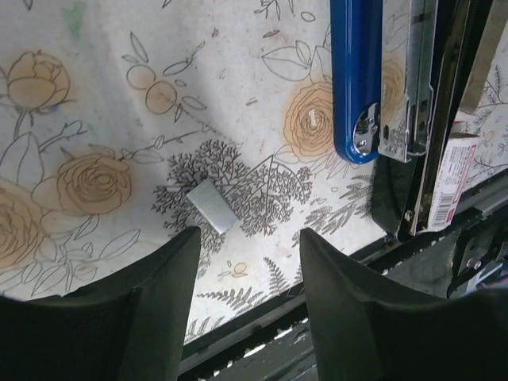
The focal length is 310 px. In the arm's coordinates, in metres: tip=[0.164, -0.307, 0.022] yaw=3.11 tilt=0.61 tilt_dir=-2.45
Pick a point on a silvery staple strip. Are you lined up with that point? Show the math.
Silvery staple strip: at (205, 198)
Going straight down, the gripper lands at: (236, 220)
Error right in the image ≈ -0.017 m
Error up in the image ≈ 0.017 m
Image right, in the arm's axes = (cos(yaw), sin(yaw)) = (cos(3.11), sin(3.11)) = (-1.000, 0.032)
Image up, in the arm's axes = (-sin(yaw), cos(yaw)) = (-0.032, -1.000)
Move = error right × image right + error up × image up = -0.017 × (-1.000, 0.032) + 0.017 × (-0.032, -1.000) = (0.016, -0.018) m
Target = tip + move = (0.164, -0.307) + (0.016, -0.018) = (0.180, -0.325) m
Length of the move = √(0.016² + (-0.018)²) = 0.024 m
Lined up (within 0.02 m)? 0.024 ≥ 0.02, so no
